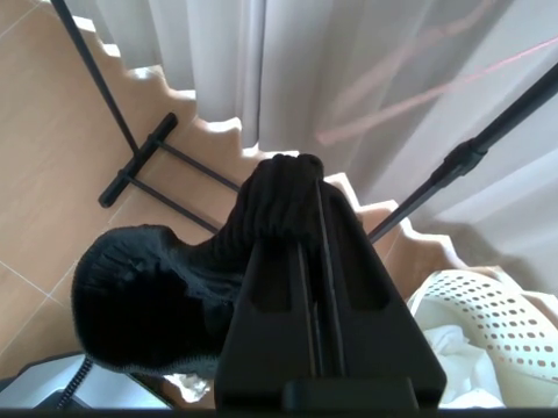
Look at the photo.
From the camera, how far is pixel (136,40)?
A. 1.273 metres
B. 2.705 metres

A.

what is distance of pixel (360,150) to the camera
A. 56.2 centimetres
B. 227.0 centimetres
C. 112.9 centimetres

C.

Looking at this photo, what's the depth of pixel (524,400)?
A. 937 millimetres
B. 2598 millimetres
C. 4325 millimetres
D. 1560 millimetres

A.

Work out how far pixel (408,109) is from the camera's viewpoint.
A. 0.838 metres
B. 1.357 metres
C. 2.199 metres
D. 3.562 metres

A.

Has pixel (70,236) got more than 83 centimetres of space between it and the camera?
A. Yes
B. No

A.

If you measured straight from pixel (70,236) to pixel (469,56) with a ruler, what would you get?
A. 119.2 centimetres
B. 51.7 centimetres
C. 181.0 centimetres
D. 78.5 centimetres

A.

